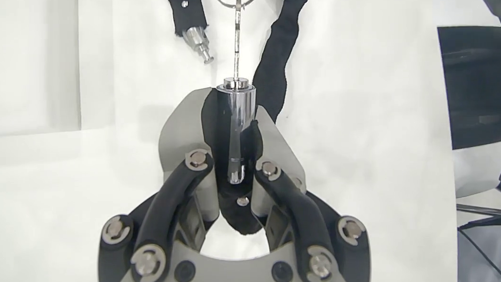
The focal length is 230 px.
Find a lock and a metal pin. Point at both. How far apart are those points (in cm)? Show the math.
Lock: at (235, 108), depth ≈ 10.7 cm
Metal pin: at (198, 43), depth ≈ 22.3 cm
Offset in the image plane ≈ 7.6 cm
Depth offset = 22.3 − 10.7 = 11.6 cm
Distance = √(offset in the image plane² + depth offset²) = √(7.6² + 11.6²) = 13.9 cm
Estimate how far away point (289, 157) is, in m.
0.09
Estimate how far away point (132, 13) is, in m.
0.22
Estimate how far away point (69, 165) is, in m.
0.21
